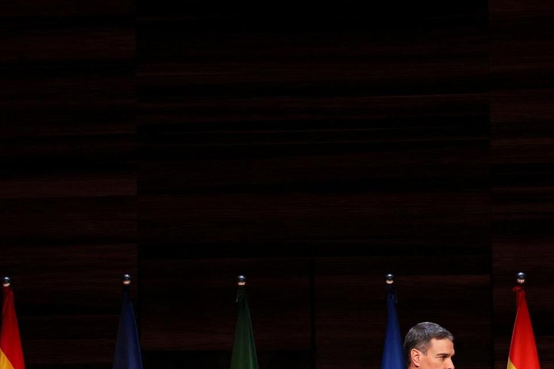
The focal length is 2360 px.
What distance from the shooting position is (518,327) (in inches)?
422

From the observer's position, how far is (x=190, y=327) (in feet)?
38.4

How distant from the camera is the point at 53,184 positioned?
1196 cm

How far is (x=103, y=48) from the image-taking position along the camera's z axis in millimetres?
12021

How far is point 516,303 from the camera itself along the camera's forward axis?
446 inches

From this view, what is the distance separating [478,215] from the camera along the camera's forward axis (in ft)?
37.7
